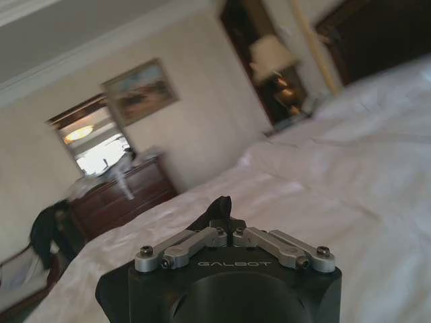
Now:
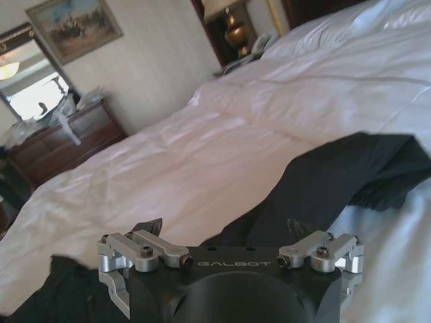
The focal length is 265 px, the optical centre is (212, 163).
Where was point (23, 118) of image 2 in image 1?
[87, 174]
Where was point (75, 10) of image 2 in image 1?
[140, 81]
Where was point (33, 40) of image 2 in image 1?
[104, 107]
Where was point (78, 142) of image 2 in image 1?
[131, 198]
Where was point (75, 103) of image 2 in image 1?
[132, 160]
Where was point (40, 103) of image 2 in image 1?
[104, 160]
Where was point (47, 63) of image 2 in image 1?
[113, 125]
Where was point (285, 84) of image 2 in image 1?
[348, 145]
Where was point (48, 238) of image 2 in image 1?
[83, 308]
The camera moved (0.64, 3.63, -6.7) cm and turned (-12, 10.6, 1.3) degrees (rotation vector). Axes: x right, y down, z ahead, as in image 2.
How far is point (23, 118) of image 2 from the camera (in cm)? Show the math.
In image 1: (87, 174)
Lens distortion: small
Without the rotation = (87, 174) rotated by (12, -10.6, -1.3) degrees = (18, 120)
Shift in x = 18 - 23 = -5 px, too small to triangulate
Depth ≈ 302.0 cm
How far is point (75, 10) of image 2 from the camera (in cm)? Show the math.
In image 1: (140, 81)
Lens distortion: small
Without the rotation = (140, 81) rotated by (12, -10.6, -1.3) degrees = (70, 8)
Shift in x = 70 - 75 = -5 px, too small to triangulate
Depth ≈ 296.7 cm
